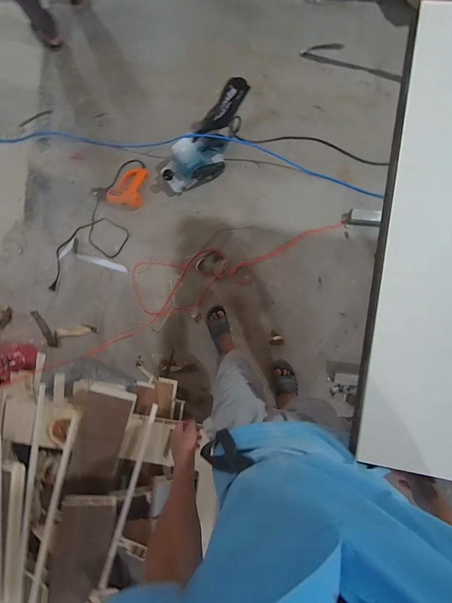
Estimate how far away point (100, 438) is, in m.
0.905
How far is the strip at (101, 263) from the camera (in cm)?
143.8
